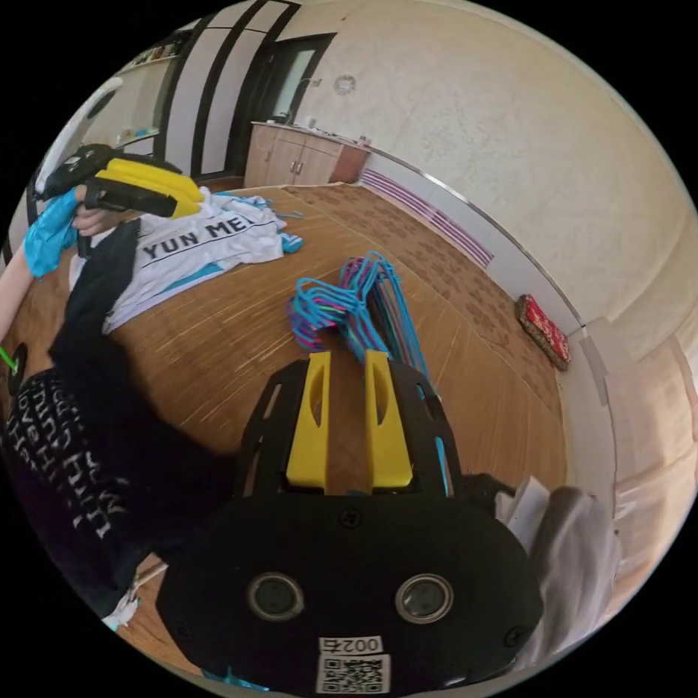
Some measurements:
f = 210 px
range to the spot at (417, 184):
1438 mm
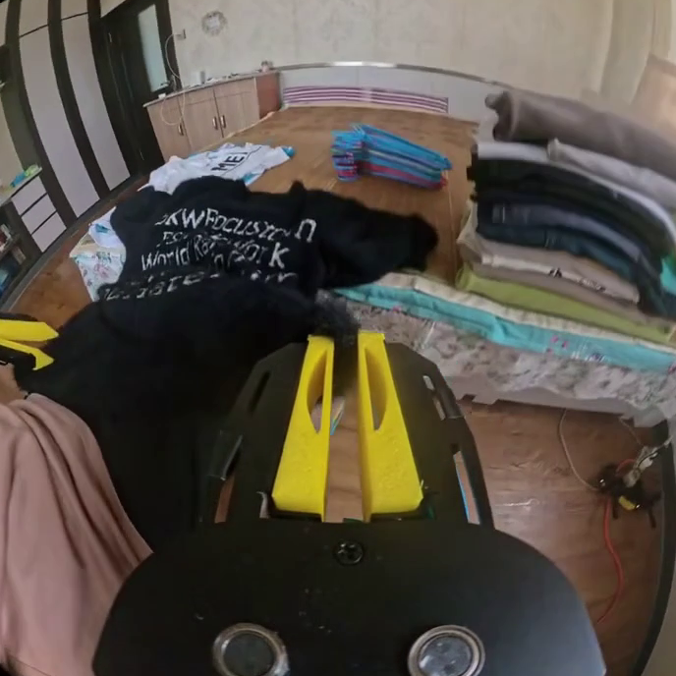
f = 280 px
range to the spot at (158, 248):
599 mm
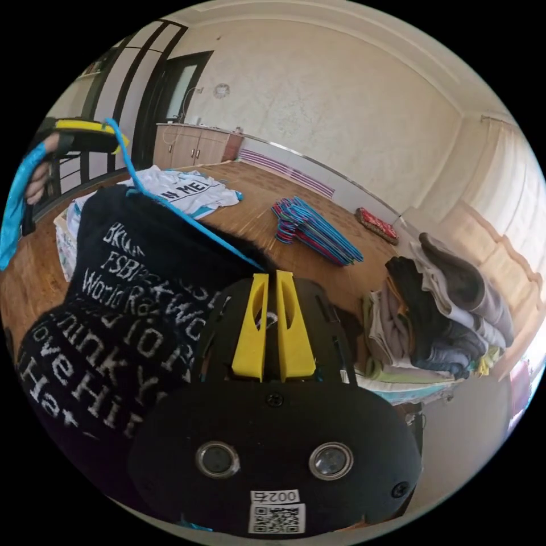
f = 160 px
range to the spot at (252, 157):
1833 mm
